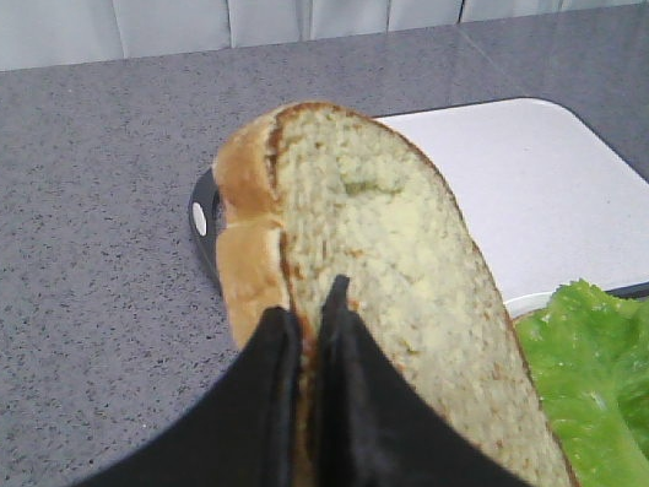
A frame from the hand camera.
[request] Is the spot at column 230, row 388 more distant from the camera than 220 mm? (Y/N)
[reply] N
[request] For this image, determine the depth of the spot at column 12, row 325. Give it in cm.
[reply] 38.0 cm
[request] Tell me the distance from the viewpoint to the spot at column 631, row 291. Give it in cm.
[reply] 40.5 cm
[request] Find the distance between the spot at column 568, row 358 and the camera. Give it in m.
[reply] 0.328 m
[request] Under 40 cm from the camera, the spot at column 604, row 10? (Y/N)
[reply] N
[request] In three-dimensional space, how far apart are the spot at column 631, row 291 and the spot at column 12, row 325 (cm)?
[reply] 39.9 cm
